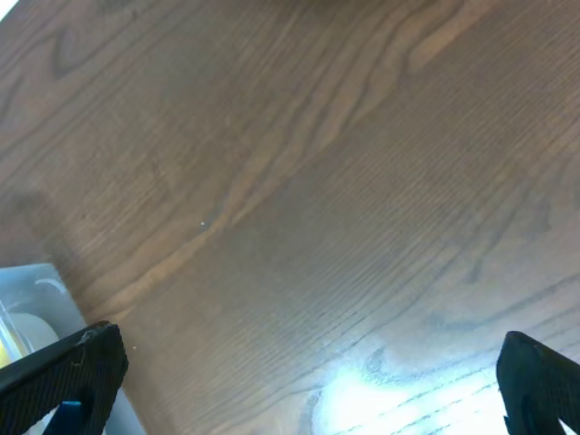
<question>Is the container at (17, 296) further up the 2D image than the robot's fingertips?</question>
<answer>yes</answer>
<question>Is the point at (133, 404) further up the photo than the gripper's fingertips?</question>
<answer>no</answer>
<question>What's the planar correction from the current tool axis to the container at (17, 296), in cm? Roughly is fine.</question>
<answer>left by 29, down by 16</answer>
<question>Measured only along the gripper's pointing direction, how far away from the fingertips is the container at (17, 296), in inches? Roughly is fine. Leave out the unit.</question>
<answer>10</answer>
